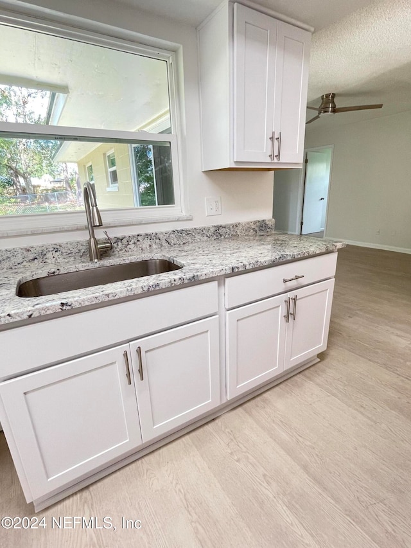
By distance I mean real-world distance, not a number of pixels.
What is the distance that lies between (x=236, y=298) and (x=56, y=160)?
120 centimetres

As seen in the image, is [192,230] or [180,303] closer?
[180,303]

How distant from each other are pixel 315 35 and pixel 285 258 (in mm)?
1785

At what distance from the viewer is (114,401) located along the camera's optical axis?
1.09 metres

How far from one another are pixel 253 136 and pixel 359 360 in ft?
5.61

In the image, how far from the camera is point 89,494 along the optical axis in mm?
1131

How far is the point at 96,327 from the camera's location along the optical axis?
3.22 ft

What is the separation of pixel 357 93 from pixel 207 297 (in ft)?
12.4

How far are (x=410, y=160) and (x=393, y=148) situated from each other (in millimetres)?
354

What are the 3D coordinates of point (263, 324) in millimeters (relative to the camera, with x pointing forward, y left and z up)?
(1451, -317, -277)

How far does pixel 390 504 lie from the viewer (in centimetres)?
106

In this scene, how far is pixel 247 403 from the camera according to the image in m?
1.59

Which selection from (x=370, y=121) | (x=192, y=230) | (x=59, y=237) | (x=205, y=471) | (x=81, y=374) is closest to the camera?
(x=81, y=374)

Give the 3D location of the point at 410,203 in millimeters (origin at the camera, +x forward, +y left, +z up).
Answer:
(4594, -3534, 1209)

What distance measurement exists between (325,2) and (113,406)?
2.20m

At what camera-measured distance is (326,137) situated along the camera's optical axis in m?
5.64

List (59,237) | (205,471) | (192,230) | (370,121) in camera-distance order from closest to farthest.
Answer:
(205,471) → (59,237) → (192,230) → (370,121)

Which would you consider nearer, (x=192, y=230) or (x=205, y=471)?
(x=205, y=471)

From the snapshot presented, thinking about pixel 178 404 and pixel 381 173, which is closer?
pixel 178 404

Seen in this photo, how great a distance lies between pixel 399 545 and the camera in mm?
937

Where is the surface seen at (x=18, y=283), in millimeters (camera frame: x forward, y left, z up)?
(1125, 792, -41)

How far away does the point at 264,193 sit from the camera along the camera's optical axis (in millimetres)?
2041

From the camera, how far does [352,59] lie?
243 cm
